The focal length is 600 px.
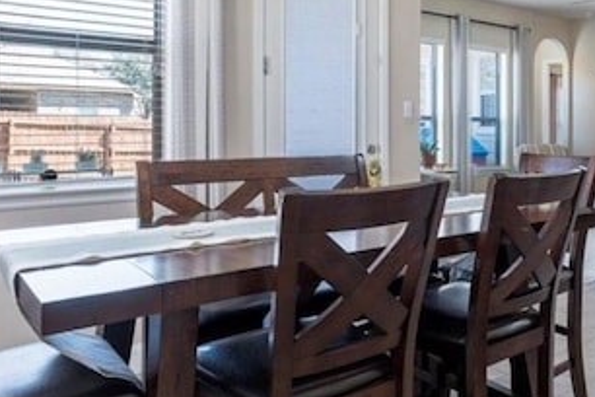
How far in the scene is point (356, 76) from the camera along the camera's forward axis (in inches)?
141

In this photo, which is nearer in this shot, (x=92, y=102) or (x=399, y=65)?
(x=92, y=102)

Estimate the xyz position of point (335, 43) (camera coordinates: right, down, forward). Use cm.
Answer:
(23, -91, 348)

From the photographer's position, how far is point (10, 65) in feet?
9.20

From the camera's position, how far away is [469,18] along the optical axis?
24.1ft

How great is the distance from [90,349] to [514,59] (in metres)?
7.39

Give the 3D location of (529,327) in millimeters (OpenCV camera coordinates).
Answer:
(729, 405, 1835)

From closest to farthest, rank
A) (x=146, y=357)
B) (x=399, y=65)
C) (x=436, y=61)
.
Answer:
(x=146, y=357), (x=399, y=65), (x=436, y=61)

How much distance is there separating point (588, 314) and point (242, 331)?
2474mm

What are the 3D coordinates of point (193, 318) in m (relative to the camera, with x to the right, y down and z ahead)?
(-0.22, 0.26, 1.46)

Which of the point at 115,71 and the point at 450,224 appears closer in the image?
the point at 450,224

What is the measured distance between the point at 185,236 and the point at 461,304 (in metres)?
0.86

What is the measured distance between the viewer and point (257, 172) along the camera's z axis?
2.50 metres

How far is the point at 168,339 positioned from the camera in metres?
1.48

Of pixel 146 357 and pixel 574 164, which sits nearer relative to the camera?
pixel 146 357

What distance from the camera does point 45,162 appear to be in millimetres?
2936

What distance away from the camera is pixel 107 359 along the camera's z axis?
170cm

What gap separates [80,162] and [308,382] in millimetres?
1945

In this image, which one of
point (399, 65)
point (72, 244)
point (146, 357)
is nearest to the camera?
point (146, 357)

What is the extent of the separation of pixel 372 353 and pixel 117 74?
6.88ft

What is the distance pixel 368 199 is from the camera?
4.17ft

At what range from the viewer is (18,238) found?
6.49 feet

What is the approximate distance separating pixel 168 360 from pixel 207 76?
1.80 meters
